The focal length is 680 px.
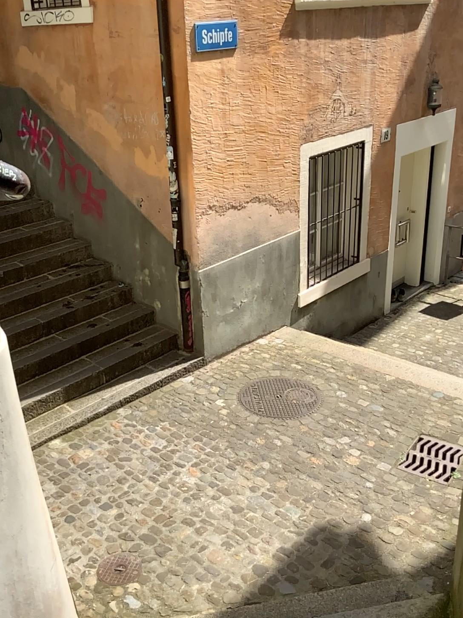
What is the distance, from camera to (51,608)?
2576mm

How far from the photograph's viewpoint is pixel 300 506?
455 cm

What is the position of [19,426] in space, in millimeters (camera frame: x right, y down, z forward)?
(-699, 388, 2209)

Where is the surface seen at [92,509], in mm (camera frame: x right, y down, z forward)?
(-923, 1334, 4478)

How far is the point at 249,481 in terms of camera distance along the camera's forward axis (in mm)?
4877

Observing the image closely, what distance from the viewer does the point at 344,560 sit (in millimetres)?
3942

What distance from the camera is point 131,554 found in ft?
13.2

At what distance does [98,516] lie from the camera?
440cm

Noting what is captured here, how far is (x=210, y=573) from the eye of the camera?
3880mm

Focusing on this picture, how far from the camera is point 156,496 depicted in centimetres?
465

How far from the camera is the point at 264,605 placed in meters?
3.52

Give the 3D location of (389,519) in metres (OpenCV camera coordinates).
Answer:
(1.02, 1.35, 4.41)
